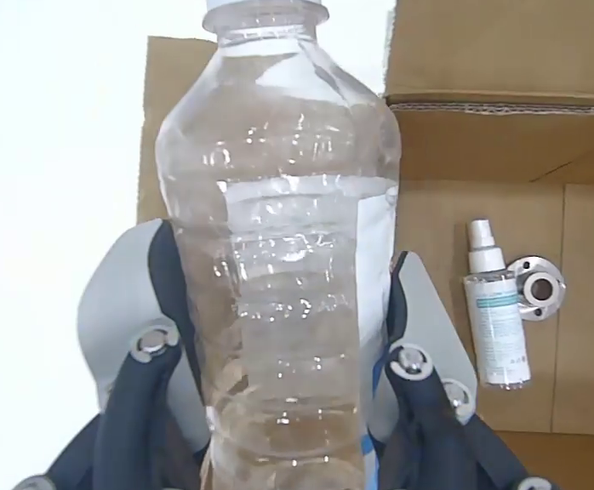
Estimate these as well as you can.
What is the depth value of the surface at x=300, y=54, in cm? Approximately 9.8 cm.
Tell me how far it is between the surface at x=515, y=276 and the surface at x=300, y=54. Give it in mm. 321 mm or so.
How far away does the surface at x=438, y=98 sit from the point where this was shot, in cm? It's roughly 22.1 cm from the lens.
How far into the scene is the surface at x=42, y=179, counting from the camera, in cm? That's 39.7 cm.
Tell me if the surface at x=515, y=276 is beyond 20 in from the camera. No.
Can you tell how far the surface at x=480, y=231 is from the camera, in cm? The surface at x=480, y=231 sits about 34.2 cm away.
